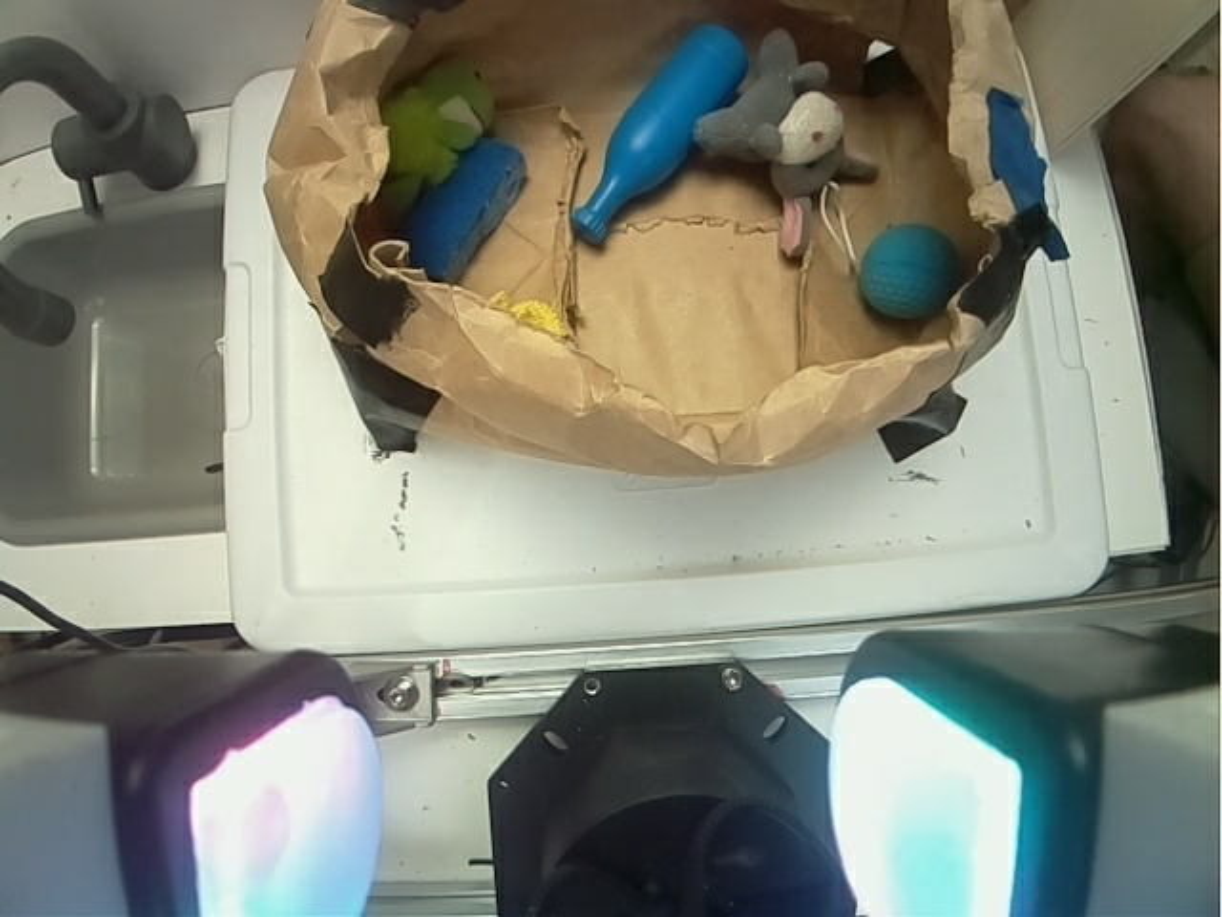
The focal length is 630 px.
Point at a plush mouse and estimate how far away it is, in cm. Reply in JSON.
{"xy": [739, 132], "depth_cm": 26.5}
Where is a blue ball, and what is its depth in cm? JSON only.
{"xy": [909, 266], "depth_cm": 25.8}
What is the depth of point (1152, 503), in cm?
28.1
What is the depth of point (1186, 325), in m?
0.290
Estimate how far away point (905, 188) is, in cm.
28.8
